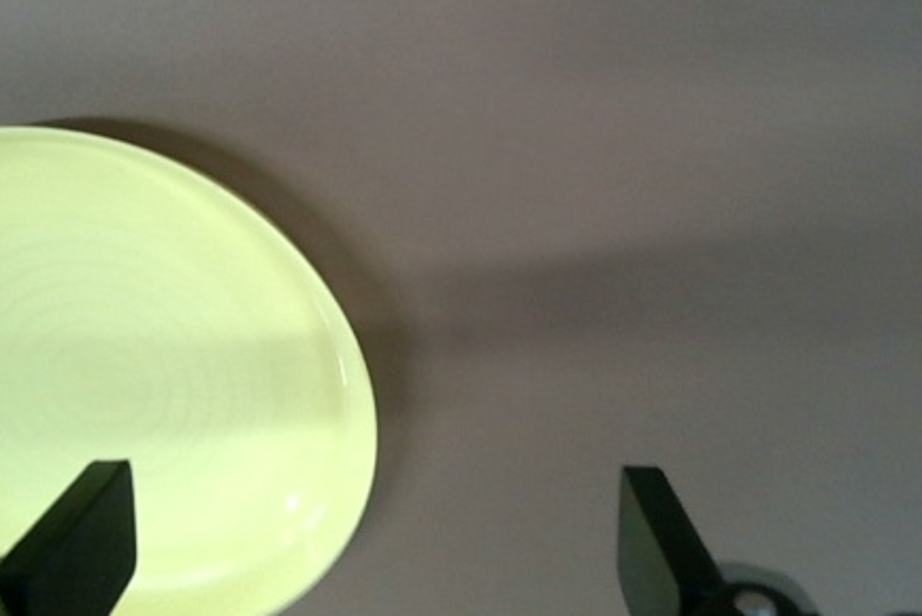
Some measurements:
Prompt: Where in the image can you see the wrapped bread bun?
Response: No wrapped bread bun in this image.

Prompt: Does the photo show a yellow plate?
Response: Yep.

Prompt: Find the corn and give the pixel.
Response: Corn not found.

